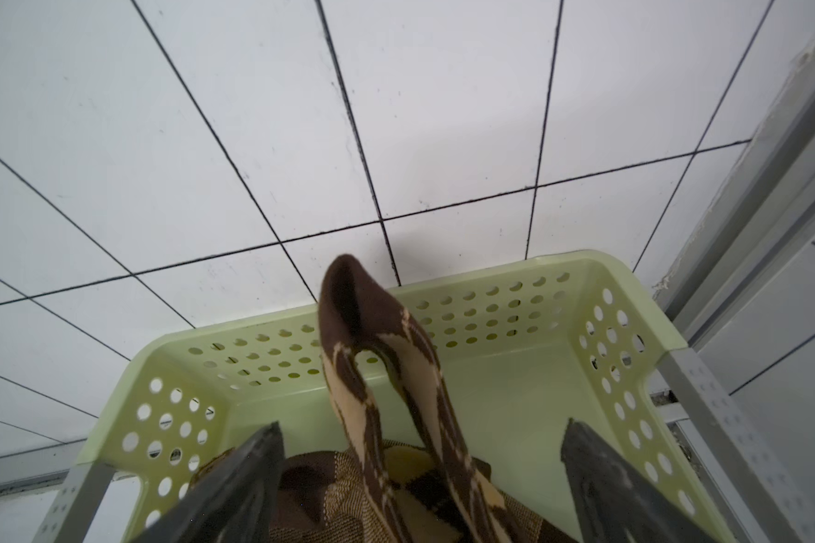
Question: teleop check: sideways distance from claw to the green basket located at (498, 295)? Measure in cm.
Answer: 4.8 cm right, approximately.

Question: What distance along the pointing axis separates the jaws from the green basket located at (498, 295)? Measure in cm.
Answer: Approximately 10.7 cm.

